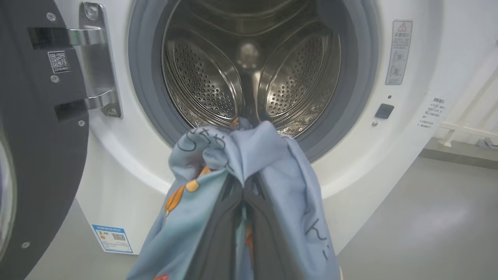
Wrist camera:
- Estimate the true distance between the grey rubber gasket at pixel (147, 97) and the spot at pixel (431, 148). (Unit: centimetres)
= 148.1
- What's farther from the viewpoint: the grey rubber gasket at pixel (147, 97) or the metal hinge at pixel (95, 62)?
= grey rubber gasket
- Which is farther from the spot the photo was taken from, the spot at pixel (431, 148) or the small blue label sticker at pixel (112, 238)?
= spot at pixel (431, 148)
